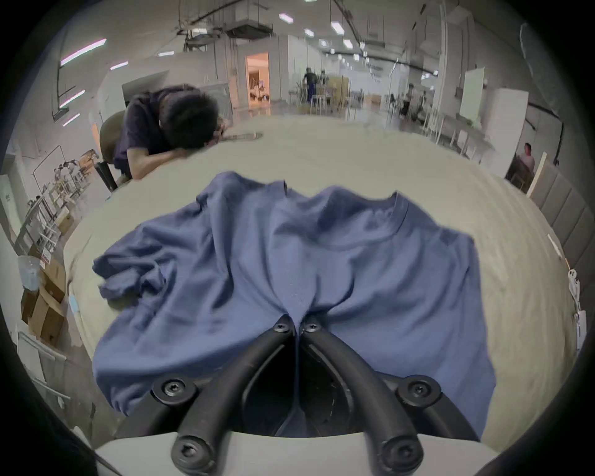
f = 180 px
the spot at <442, 148> further than 1 m from cam
no
the spot at <234, 223> further than 0.3 m from cam
no
the spot at <430, 205> further than 0.11 m from cam
yes
the spot at <151, 308> further than 0.21 m from cam
no
the spot at <334, 361> further than 0.05 m from cam
yes
the spot at <332, 258> further than 0.2 m from cam
no
dist the spot at <334, 361> to the spot at <332, 258>? Give it in m. Round it.
0.11
In the actual world, the spot at <206, 125> is how far from the spot at <151, 308>? Give it in m. Round it.
0.54
